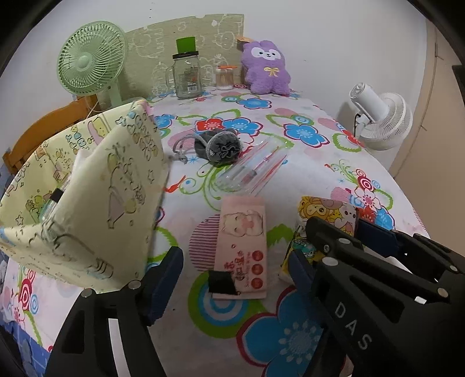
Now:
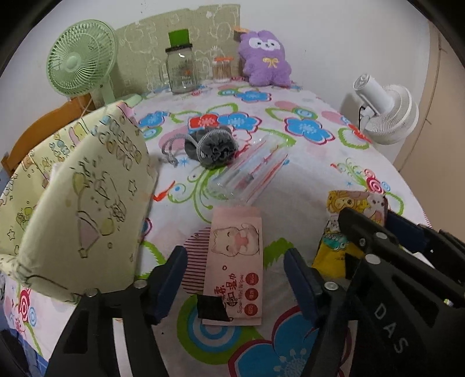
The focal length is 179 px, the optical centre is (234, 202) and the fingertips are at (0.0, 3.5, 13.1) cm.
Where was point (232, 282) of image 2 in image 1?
[240, 259]
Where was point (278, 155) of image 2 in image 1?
[278, 155]
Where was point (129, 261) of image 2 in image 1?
[145, 242]
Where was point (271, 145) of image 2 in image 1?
[272, 146]
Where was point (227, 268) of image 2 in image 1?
[235, 246]
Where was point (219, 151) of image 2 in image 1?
[226, 150]
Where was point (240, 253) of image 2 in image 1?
[247, 234]
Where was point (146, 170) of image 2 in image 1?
[161, 164]
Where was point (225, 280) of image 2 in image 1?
[234, 257]
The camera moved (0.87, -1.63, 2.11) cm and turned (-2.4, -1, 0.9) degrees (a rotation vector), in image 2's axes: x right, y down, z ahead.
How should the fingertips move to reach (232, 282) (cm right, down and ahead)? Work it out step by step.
Match in image 1: (240, 259)
Lens distortion: too large to triangulate
Estimated depth ≈ 11.1 cm
Right of the camera ≈ -0.1 cm
Down from the camera ≈ 5.4 cm
From the fingertips = (right, down, depth) - fingertips = (-0.1, 5.4, 11.1) - (0.0, 3.5, 13.1) = (-0.1, 1.9, -2.0) cm
Between the fingers? maybe
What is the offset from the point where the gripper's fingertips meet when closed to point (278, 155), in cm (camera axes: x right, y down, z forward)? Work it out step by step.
Match in image 1: (278, 155)
Lens distortion: small
Corrected for the turn = (278, 155) rotated by (2.4, 1, -0.9) degrees = (281, 146)
Disparity in y = 146 - 155 = -9 px, too small to triangulate
Estimated depth ≈ 18.0 cm
Right of the camera ≈ 4.7 cm
Down from the camera ≈ -5.0 cm
From the fingertips = (right, down, depth) - fingertips = (4.7, -5.0, 18.0) - (0.0, 3.5, 13.1) = (4.7, -8.5, 4.9) cm
Between the fingers? no
